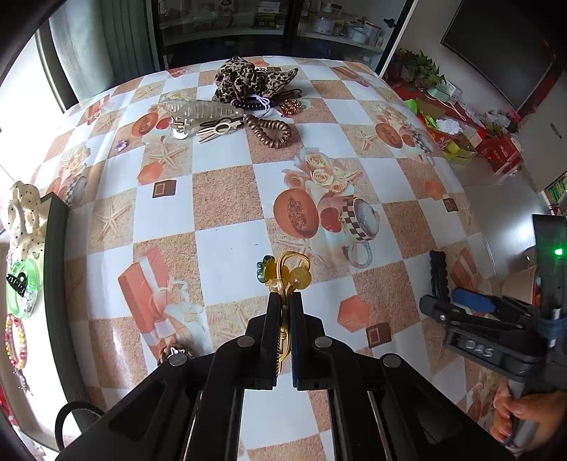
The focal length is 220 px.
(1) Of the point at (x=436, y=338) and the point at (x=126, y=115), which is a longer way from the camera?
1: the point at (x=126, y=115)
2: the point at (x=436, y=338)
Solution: 1
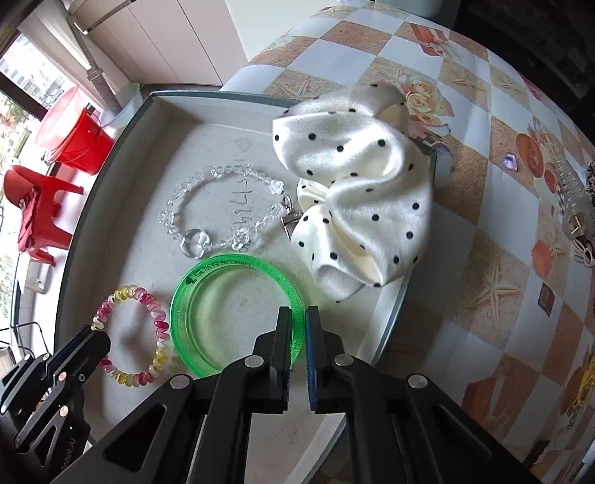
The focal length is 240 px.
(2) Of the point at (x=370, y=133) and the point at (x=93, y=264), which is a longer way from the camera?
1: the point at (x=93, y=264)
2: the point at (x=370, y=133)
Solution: 1
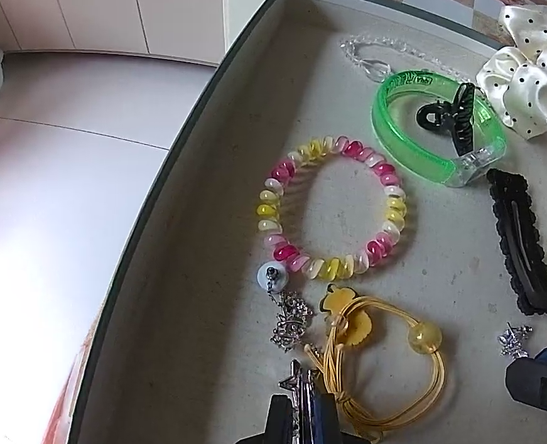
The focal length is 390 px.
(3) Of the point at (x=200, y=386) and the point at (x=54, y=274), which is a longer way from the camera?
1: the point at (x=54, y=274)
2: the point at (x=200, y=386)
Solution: 1
